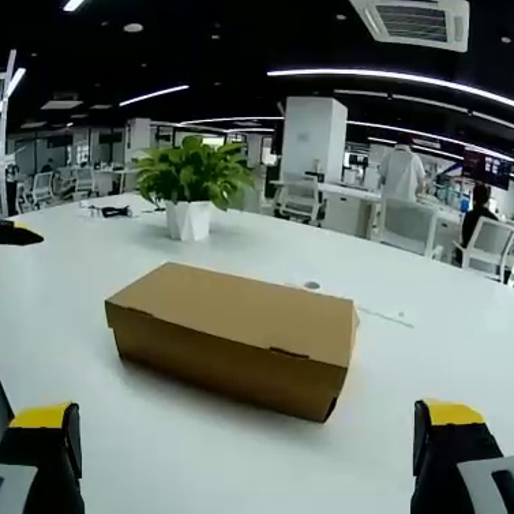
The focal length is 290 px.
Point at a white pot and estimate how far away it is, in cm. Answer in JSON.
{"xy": [186, 217], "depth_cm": 85.2}
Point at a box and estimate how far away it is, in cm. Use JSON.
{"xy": [265, 345], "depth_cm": 28.5}
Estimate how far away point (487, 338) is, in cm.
45.3
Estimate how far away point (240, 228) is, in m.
1.078
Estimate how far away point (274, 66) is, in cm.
373.6
